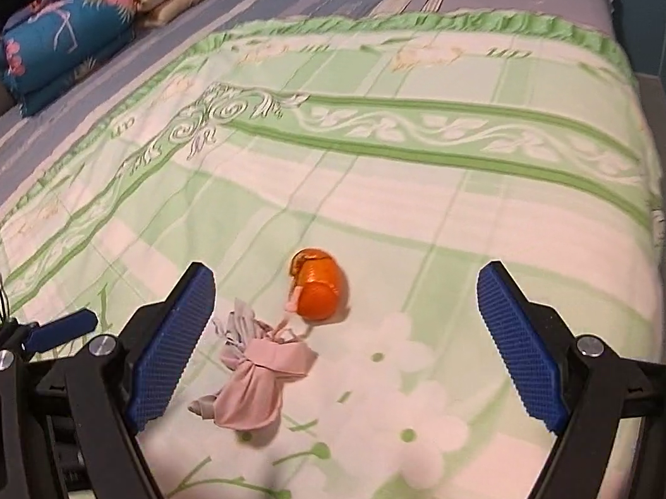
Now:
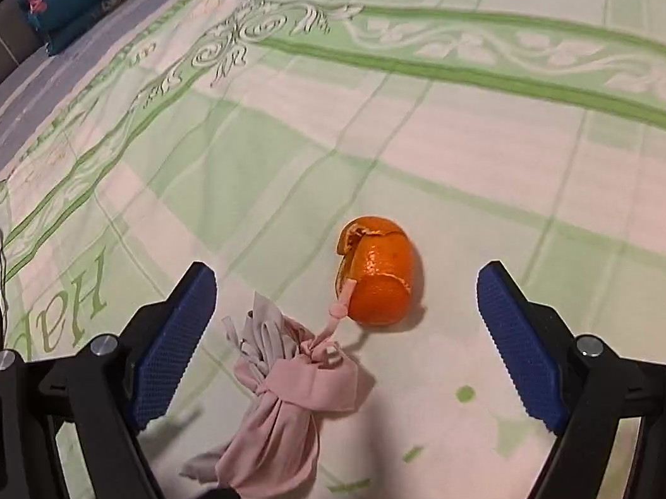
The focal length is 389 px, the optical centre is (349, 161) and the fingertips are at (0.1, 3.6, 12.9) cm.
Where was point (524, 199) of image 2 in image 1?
[415, 233]
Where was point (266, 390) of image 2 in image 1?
[244, 360]
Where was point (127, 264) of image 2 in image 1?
[128, 294]
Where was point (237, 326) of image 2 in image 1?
[223, 322]
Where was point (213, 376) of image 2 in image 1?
[202, 368]
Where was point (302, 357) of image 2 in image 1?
[268, 339]
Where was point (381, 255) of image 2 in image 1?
[317, 271]
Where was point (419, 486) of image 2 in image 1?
[350, 419]
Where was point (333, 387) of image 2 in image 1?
[289, 355]
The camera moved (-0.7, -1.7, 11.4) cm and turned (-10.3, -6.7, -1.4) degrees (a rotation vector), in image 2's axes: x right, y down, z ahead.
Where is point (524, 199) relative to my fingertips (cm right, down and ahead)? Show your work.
Match in image 1: (415, 233)
Lens distortion: too large to triangulate
Estimated depth ~ 20.9 cm
Right of the camera ~ 10.2 cm
Down from the camera ~ 2.2 cm
From the fingertips = (right, down, depth) - fingertips = (10.2, 2.2, 20.9) - (0.1, 3.6, 12.9) = (10.1, -1.4, 8.0) cm
If I closed now, would that point be between the fingertips? no
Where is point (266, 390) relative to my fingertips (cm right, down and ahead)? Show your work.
Match in image 1: (244, 360)
Lens distortion: significant, but it mostly cancels in the depth
Corrected for the turn = (244, 360) rotated by (10.3, 6.7, 1.4) degrees = (294, 273)
Shift in y = 273 - 390 = -117 px
Pixels from centre = 273 - 161 = 112 px
Depth = (focal length * move down - pixels from centre * move ahead) / shift = (389 * (-1.7) - 112 * 11.4) / (-117) = (-661.3 - 1276.8) / (-117) = -1938.1 / (-117) = 16.6 cm
Right of the camera ~ -4.1 cm
Down from the camera ~ 11.4 cm
From the fingertips = (right, down, depth) - fingertips = (-4.1, 11.4, 16.6) - (0.1, 3.6, 12.9) = (-4.2, 7.8, 3.7) cm
If I closed now, would that point be between the fingertips? no
